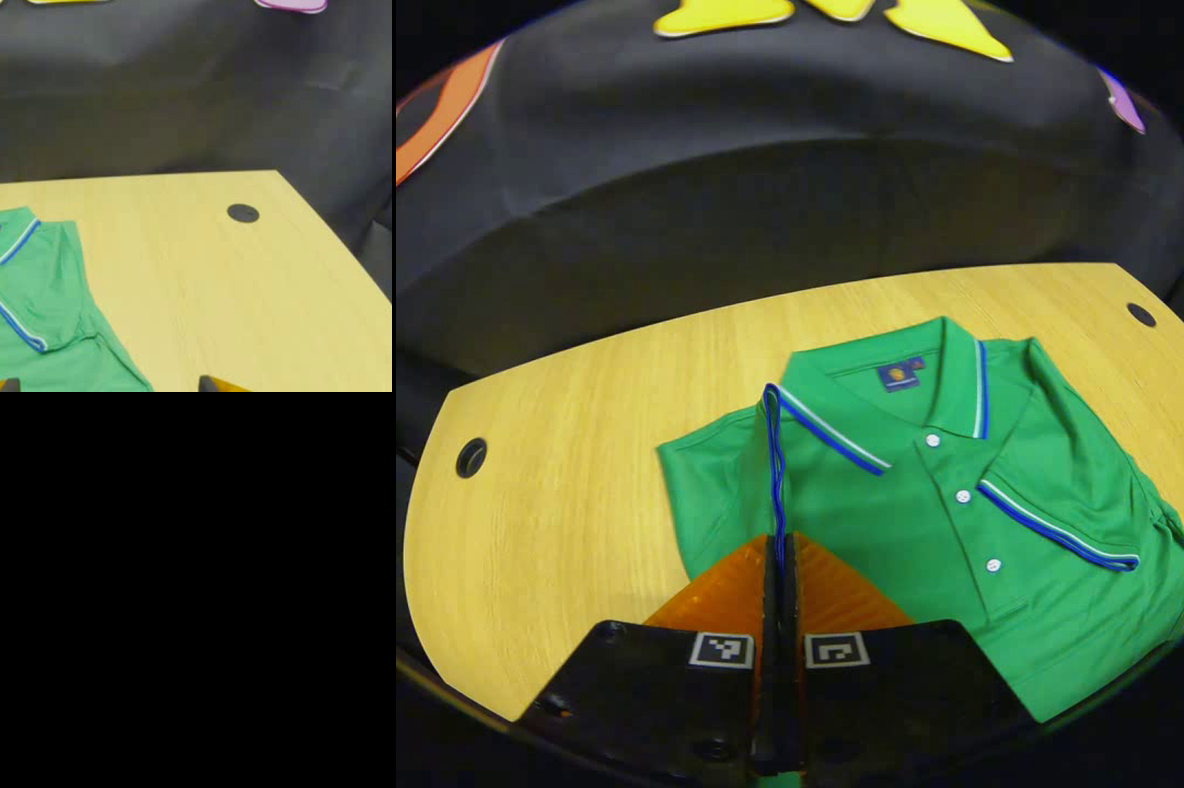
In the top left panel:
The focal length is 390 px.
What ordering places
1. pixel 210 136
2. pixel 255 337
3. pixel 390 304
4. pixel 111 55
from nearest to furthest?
pixel 255 337
pixel 390 304
pixel 111 55
pixel 210 136

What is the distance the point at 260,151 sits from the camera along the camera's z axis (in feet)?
2.474

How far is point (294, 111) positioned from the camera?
71.2cm

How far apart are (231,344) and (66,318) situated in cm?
18.9

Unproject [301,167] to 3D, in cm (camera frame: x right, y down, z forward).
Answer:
(23.0, -7.1, 80.0)

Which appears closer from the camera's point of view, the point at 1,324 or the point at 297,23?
the point at 1,324

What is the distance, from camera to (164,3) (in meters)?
0.531

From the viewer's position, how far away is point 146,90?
2.010ft

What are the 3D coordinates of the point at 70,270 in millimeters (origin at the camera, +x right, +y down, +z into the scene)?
(-161, 109, 462)

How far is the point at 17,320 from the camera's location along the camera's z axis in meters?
0.364

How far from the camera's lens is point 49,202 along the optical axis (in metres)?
0.598

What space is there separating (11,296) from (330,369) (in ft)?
1.289

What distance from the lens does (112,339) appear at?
0.362 m

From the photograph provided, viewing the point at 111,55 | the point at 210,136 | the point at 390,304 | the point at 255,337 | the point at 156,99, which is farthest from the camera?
the point at 210,136

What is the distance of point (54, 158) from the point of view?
637 millimetres

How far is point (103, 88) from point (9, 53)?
0.166m

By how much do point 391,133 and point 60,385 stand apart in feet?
2.746

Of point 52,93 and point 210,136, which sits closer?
point 52,93

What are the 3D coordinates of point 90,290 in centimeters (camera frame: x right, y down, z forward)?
(-12.6, 13.2, 43.8)

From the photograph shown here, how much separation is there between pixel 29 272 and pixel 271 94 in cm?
54.0

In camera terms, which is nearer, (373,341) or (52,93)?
(373,341)

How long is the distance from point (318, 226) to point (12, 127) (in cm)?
55.4

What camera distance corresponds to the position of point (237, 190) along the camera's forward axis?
70.9 cm
